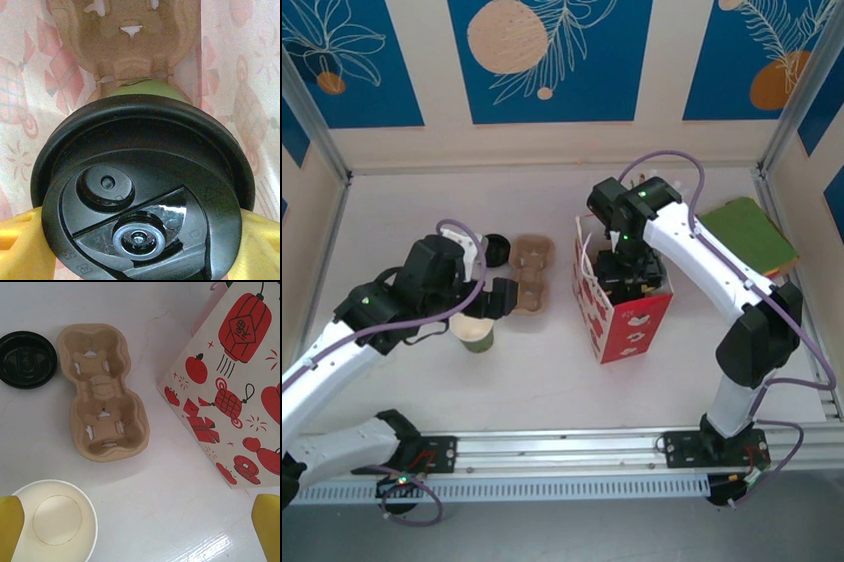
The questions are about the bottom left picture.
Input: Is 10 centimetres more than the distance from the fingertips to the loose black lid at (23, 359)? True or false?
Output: false
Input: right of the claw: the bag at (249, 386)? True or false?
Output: true
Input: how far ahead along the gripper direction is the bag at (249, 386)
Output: around 6.2 inches
